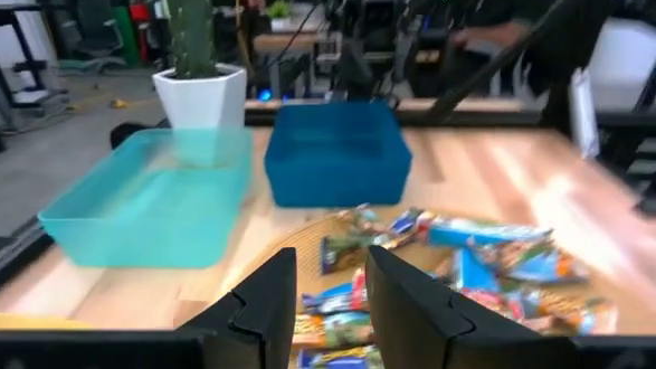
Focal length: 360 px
the teal tray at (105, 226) L/R of the fingertips: left
TCP to the teal tray along tool axis: 22.1 centimeters
